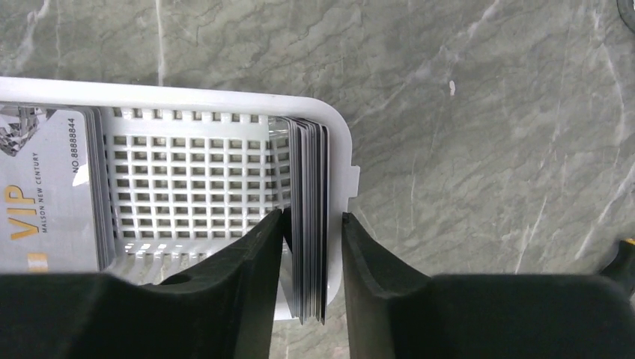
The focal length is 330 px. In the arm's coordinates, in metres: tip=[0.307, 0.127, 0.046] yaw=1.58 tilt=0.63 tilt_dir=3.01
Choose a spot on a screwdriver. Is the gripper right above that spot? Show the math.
Screwdriver: at (618, 271)
Spot straight below the gripper: (310, 218)
Error right in the image ~ 0.210 m
Error up in the image ~ -0.061 m
Image right, in the arm's axes = (cos(yaw), sin(yaw)) = (cos(1.58), sin(1.58)) = (-0.009, 1.000)
Image up, in the arm's axes = (-sin(yaw), cos(yaw)) = (-1.000, -0.009)
Move = error right * image right + error up * image up = 0.210 * (-0.009, 1.000) + (-0.061) * (-1.000, -0.009) = (0.059, 0.211) m
Goal = tip + move = (0.307, 0.127) + (0.059, 0.211) = (0.366, 0.338) m
Length of the move = sqrt(0.059**2 + 0.211**2) = 0.219 m
Lined up (within 0.02 m)? 0.219 >= 0.02, so no
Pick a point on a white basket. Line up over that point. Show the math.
White basket: at (192, 152)
Spot straight below the gripper: (310, 218)
Error right in the image ~ -0.058 m
Error up in the image ~ 0.027 m
Image right, in the arm's axes = (cos(yaw), sin(yaw)) = (cos(1.58), sin(1.58)) = (-0.009, 1.000)
Image up, in the arm's axes = (-sin(yaw), cos(yaw)) = (-1.000, -0.009)
Move = error right * image right + error up * image up = -0.058 * (-0.009, 1.000) + 0.027 * (-1.000, -0.009) = (-0.026, -0.058) m
Goal = tip + move = (0.307, 0.127) + (-0.026, -0.058) = (0.281, 0.069) m
Length of the move = sqrt((-0.026)**2 + (-0.058)**2) = 0.064 m
Lined up already (within 0.02 m)? 0.064 >= 0.02, so no
